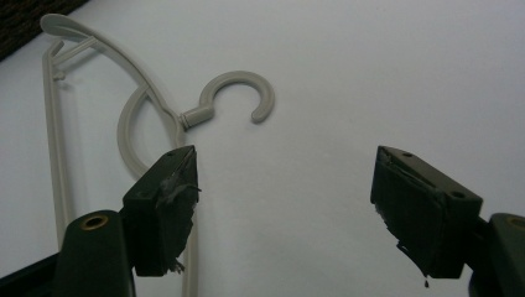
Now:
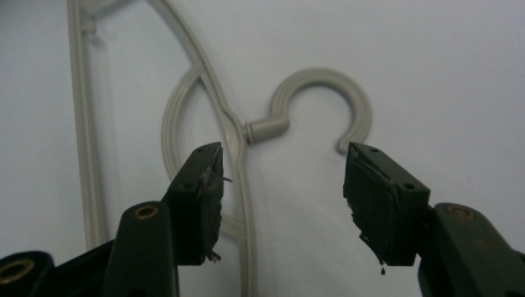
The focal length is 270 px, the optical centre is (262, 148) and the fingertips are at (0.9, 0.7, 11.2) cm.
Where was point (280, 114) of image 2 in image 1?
[206, 103]
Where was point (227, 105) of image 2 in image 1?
[166, 105]
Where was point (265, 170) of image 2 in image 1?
[201, 148]
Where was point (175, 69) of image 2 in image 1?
[127, 93]
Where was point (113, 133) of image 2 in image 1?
[79, 145]
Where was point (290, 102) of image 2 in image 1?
[214, 96]
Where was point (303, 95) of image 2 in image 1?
[225, 91]
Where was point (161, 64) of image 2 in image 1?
[116, 91]
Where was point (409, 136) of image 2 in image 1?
[304, 105]
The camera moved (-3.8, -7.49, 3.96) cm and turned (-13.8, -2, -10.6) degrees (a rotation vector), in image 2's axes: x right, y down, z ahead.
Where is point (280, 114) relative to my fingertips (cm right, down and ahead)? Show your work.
Match in image 1: (206, 103)
Lens distortion: small
With the camera's turn undone = (206, 103) rotated by (13.8, 2, 10.6) degrees = (228, 23)
Shift in y = 23 - 114 = -91 px
Pixels from centre = 23 - 148 = -125 px
Depth = (focal length * move down - pixels from centre * move ahead) / shift = (270 * (-7.49) - (-125) * 3.96) / (-91) = (-2022.3 - (-495)) / (-91) = -1527.3 / (-91) = 16.8 cm
Right of the camera = (x - centre x) * depth / focal length = (280 - 262) * 16.8 / 270 = 1.1 cm
Down from the camera = (y - centre y) * depth / focal length = (114 - 148) * 16.8 / 270 = -2.1 cm
Offset = (right, down, depth) - fingertips = (1.1, -2.1, 16.8) - (0.9, 0.7, 11.2) = (0.2, -2.8, 5.6) cm
Between the fingers? no
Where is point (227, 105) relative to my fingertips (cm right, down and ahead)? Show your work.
Match in image 1: (166, 105)
Lens distortion: small
With the camera's turn undone = (166, 105) rotated by (13.8, 2, 10.6) degrees = (186, 18)
Shift in y = 18 - 105 = -87 px
Pixels from centre = 18 - 148 = -130 px
Depth = (focal length * move down - pixels from centre * move ahead) / shift = (270 * (-7.49) - (-130) * 3.96) / (-87) = (-2022.3 - (-514.8)) / (-87) = -1507.5 / (-87) = 17.3 cm
Right of the camera = (x - centre x) * depth / focal length = (227 - 262) * 17.3 / 270 = -2.2 cm
Down from the camera = (y - centre y) * depth / focal length = (105 - 148) * 17.3 / 270 = -2.8 cm
Offset = (right, down, depth) - fingertips = (-2.2, -2.8, 17.3) - (0.9, 0.7, 11.2) = (-3.1, -3.5, 6.1) cm
Between the fingers? no
